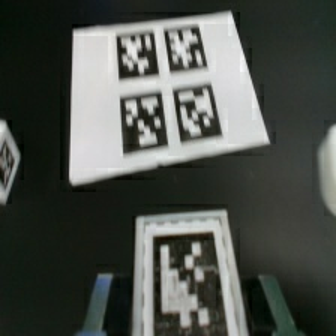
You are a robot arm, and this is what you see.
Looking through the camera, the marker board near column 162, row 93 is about 27.4 cm away.
